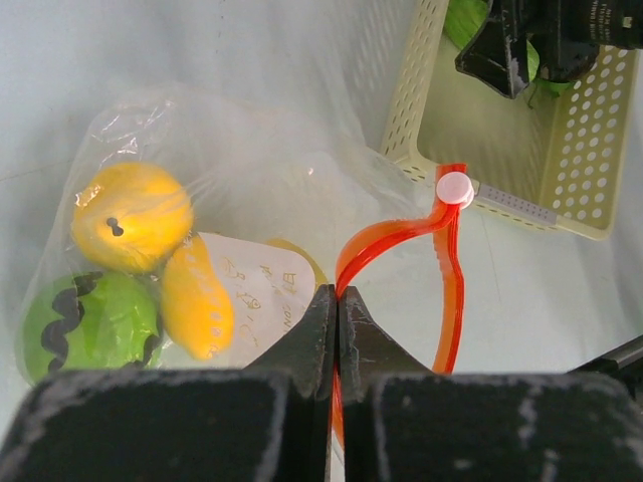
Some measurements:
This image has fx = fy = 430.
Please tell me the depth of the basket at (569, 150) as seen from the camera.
About 0.425 metres
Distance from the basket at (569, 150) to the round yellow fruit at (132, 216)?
About 0.406 metres
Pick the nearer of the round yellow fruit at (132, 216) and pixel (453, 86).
The round yellow fruit at (132, 216)
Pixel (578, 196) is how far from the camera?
About 0.396 metres
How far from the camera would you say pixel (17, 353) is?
About 0.261 metres
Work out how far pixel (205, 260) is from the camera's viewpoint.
About 0.281 metres
